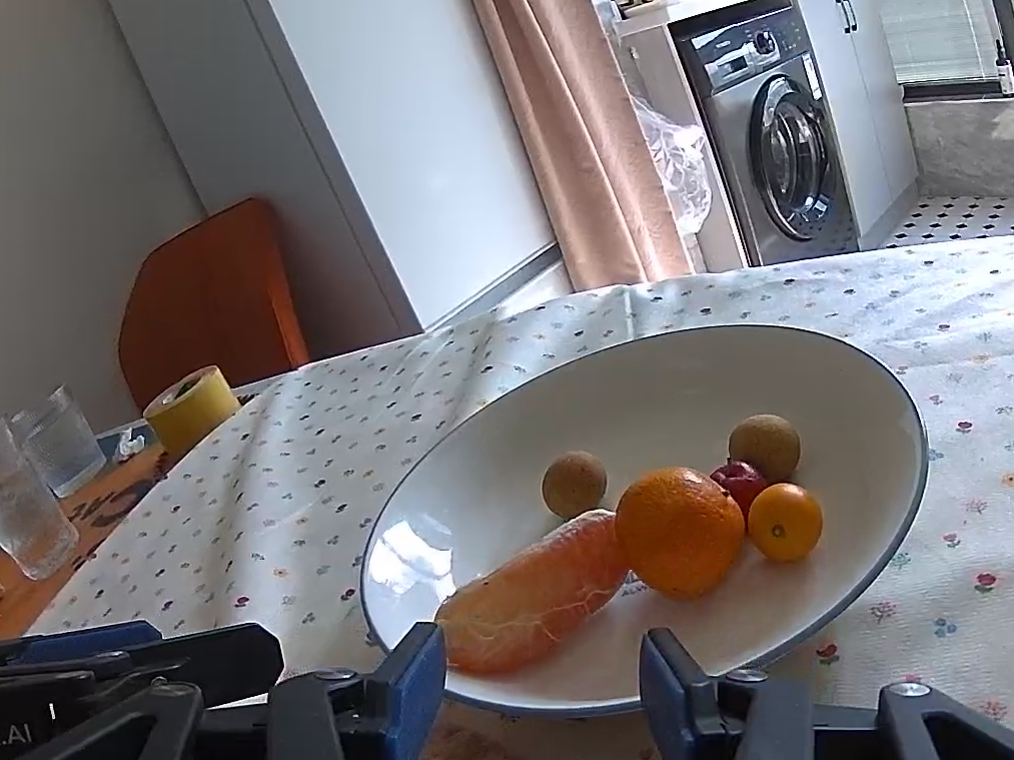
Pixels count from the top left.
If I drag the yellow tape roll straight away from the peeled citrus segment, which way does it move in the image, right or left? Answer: left
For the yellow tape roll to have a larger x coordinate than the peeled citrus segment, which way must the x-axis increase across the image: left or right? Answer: left
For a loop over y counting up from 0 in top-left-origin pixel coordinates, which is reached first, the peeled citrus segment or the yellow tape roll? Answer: the yellow tape roll
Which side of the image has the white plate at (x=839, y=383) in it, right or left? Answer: right
